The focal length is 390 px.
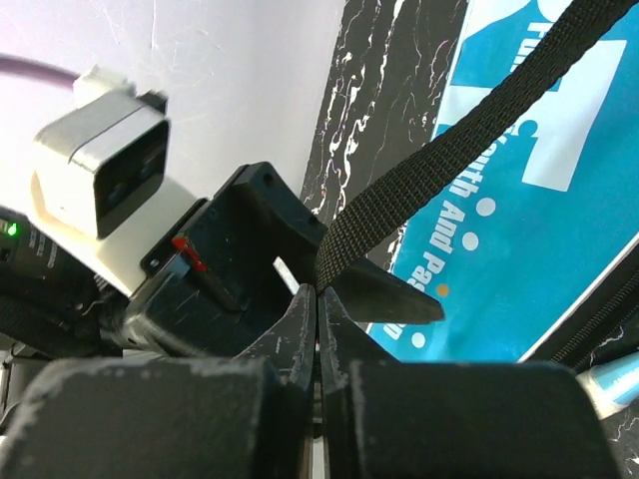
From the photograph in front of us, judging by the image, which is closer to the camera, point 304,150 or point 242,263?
point 242,263

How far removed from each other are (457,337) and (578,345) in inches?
2.74

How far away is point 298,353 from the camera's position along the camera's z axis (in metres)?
0.083

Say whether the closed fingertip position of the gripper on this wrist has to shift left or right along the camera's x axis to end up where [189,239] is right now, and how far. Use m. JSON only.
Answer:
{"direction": "left", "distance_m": 0.056}

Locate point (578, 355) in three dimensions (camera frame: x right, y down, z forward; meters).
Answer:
(0.147, 0.065, 0.223)

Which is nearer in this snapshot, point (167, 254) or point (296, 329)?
point (296, 329)

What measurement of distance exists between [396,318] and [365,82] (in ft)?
1.078

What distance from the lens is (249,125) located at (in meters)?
0.559

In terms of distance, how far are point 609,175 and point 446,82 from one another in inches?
6.74

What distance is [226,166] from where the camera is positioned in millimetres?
585

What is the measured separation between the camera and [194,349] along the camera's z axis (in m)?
0.159

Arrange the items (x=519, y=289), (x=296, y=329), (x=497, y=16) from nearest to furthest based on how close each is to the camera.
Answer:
(x=296, y=329)
(x=519, y=289)
(x=497, y=16)

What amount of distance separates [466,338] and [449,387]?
9.62 inches

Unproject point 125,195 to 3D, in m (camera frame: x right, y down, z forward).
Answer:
(-0.076, -0.019, 0.148)

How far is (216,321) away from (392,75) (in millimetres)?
334

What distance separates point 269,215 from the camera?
194mm

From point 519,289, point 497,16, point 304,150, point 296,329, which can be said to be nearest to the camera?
point 296,329

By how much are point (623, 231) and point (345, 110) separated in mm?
351

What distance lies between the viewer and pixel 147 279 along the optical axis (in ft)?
0.538

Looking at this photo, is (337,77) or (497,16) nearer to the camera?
(497,16)

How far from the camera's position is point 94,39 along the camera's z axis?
428 millimetres

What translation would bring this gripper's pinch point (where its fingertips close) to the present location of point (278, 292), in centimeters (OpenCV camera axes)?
(-2.2, 0.7, 5.7)

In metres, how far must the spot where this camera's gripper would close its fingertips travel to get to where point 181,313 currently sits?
0.057

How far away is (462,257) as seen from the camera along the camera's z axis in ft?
0.861

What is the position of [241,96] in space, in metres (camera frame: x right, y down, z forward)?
(-0.112, -0.201, 0.529)

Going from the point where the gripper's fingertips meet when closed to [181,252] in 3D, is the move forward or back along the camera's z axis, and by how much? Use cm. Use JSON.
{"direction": "forward", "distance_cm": 2.1}

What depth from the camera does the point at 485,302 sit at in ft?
0.817
